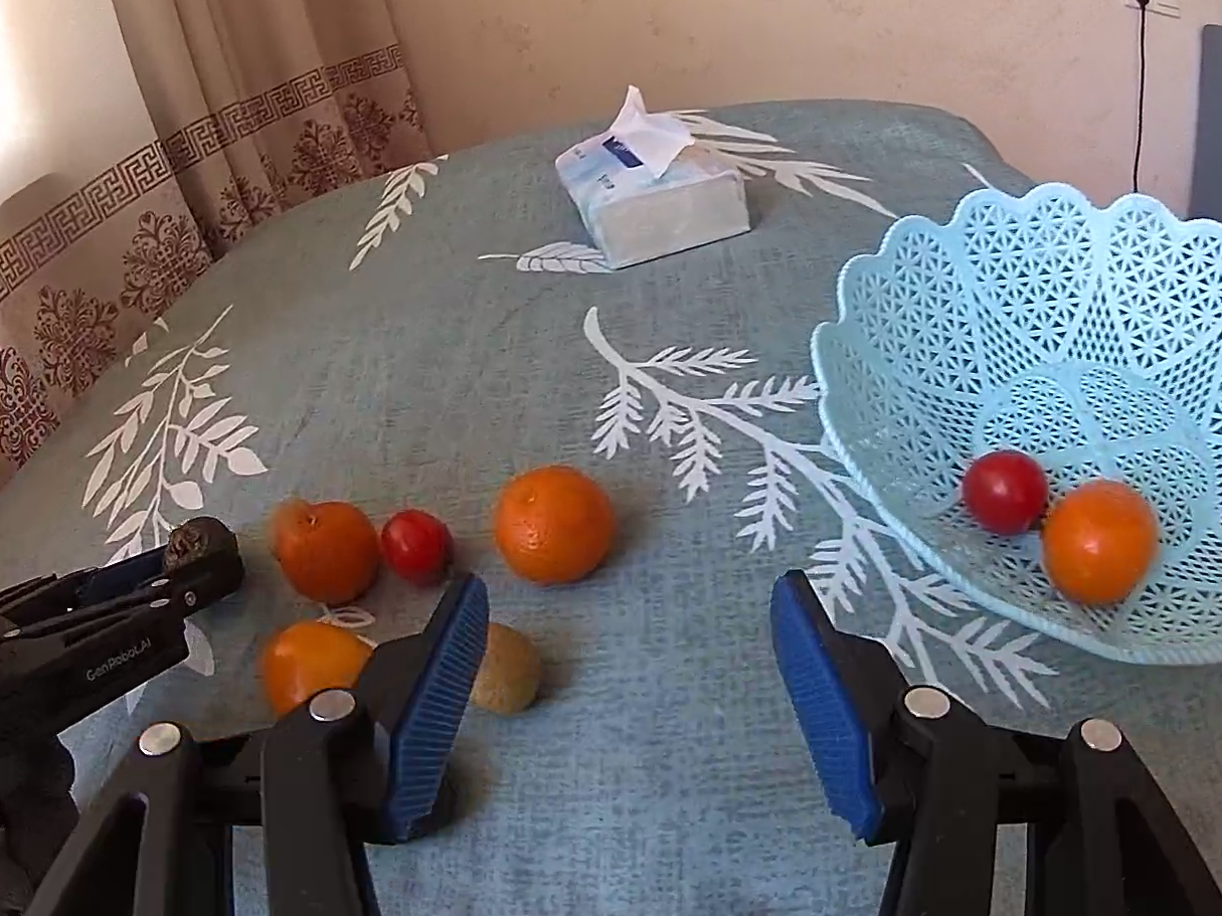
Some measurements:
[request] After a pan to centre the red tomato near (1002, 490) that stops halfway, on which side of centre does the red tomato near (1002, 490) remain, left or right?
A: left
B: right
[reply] B
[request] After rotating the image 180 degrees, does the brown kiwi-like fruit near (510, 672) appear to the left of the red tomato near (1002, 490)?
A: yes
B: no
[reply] B
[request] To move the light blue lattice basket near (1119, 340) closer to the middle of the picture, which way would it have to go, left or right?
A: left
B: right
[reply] A
